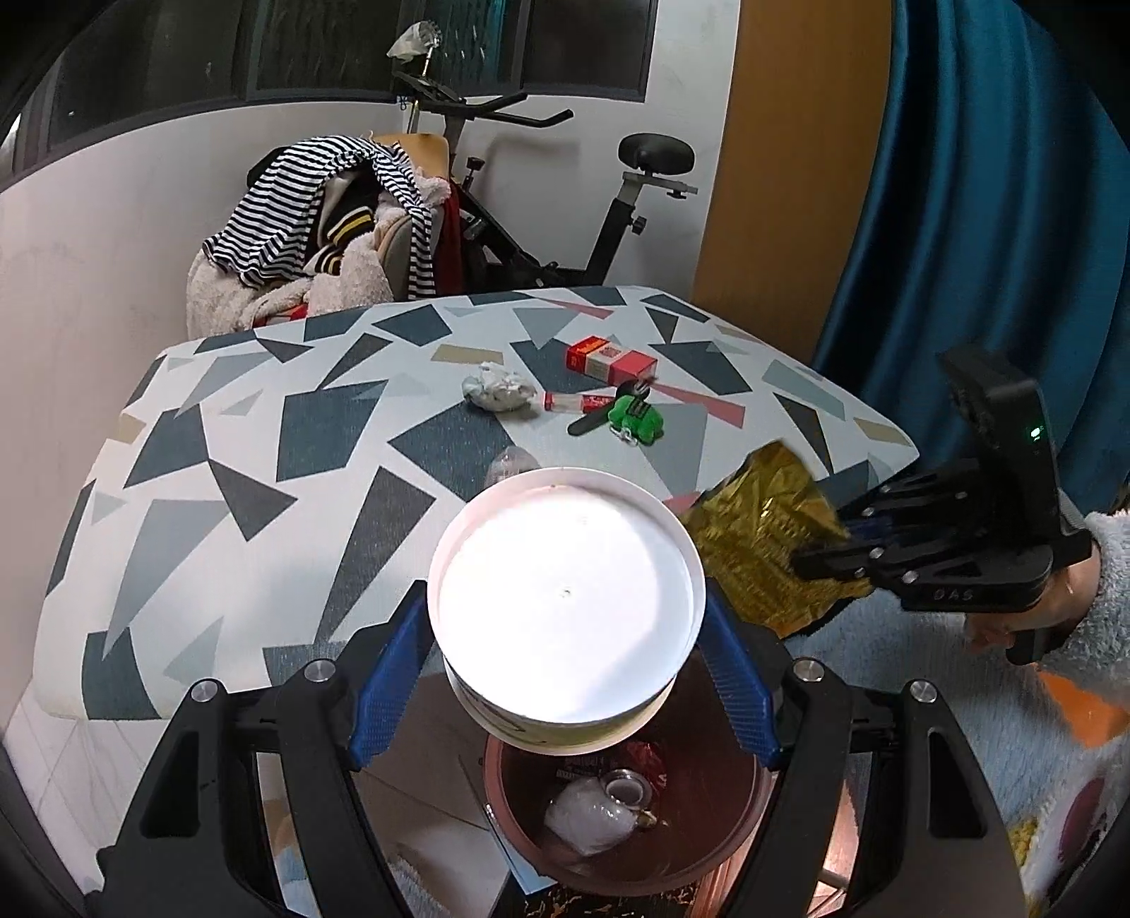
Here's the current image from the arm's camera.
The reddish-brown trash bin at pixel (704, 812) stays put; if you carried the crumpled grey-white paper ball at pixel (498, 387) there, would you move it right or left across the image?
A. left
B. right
B
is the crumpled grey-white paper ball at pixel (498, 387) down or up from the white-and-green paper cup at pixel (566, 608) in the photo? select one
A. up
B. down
A
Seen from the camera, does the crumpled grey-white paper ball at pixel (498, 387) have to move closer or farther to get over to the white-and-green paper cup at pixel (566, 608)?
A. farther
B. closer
B
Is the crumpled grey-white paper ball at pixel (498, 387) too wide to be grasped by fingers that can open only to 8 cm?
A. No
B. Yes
A
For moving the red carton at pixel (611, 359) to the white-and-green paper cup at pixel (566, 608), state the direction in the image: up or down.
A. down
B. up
A
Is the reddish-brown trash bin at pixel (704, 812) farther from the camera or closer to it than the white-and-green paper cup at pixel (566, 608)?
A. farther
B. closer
A
